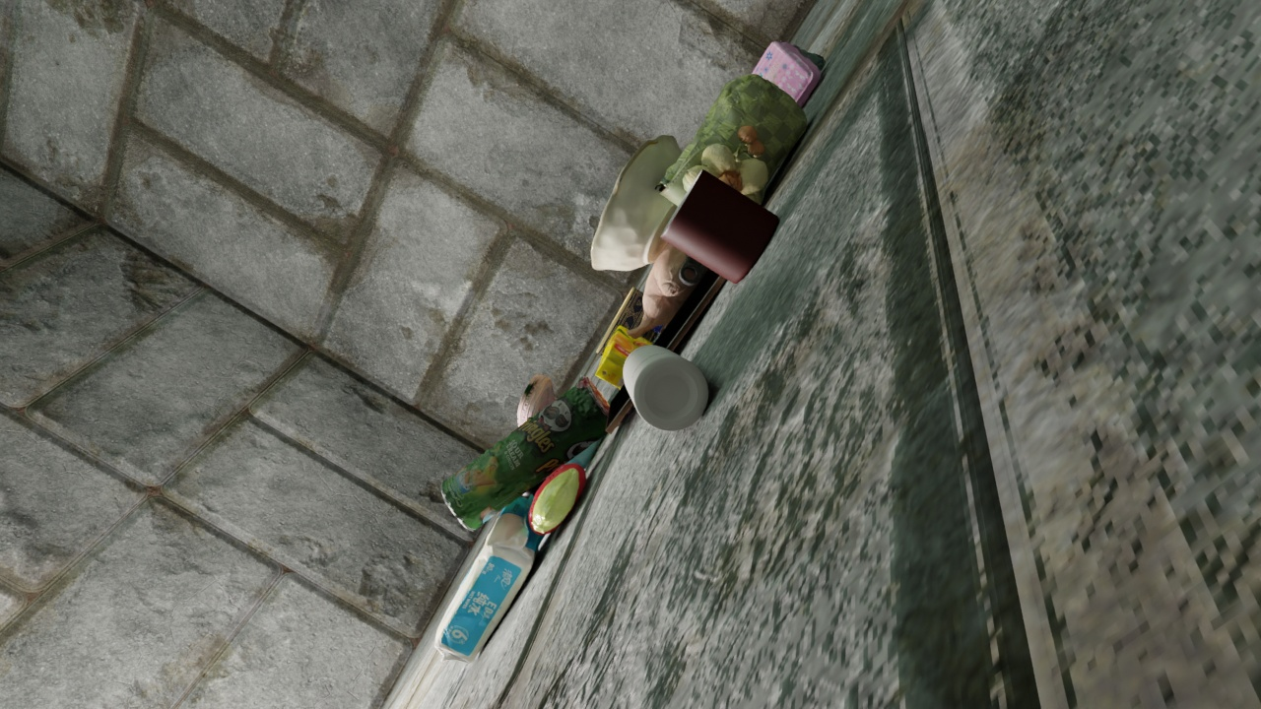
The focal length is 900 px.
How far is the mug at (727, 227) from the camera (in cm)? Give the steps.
Edges: (679, 205), (761, 256)
Physical size parallel to the image plane ≈ 9.0 cm
Size in the image = √((761 − 679)² + (256 − 205)²) = 97 px
Distance = focal length × physical size / size in the image = 900 × 9.0 / 97 = 83.5 cm
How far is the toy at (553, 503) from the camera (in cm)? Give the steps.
Edges: (579, 464), (533, 531)
Physical size parallel to the image plane ≈ 9.3 cm
Size in the image = √((579 − 533)² + (531 − 464)²) = 81 px
Distance = focal length × physical size / size in the image = 900 × 9.3 / 81 = 103.3 cm
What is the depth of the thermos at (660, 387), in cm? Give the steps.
Edges: (624, 386), (709, 387)
Physical size parallel to the image plane ≈ 6.9 cm
Size in the image = √((709 − 624)² + (387 − 386)²) = 85 px
Distance = focal length × physical size / size in the image = 900 × 6.9 / 85 = 73.1 cm
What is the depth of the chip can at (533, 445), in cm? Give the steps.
Edges: (450, 512), (603, 398)
Physical size parallel to the image plane ≈ 22.8 cm
Size in the image = √((603 − 450)² + (512 − 398)²) = 191 px
Distance = focal length × physical size / size in the image = 900 × 22.8 / 191 = 107.4 cm
